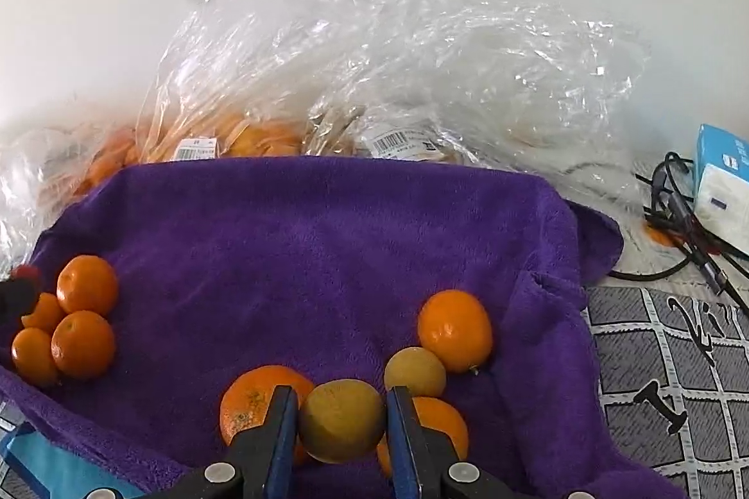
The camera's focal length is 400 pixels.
**I'm curious, is the orange at (454,331) narrower than 60 mm? (Y/N)**
Y

**Imagine sliding the smaller yellow-green fruit at (414,371) to where the orange at (454,331) is: how far left/right, up/down and forward/back does it go, by the camera's axes?**
right 17 mm, up 15 mm and forward 4 mm

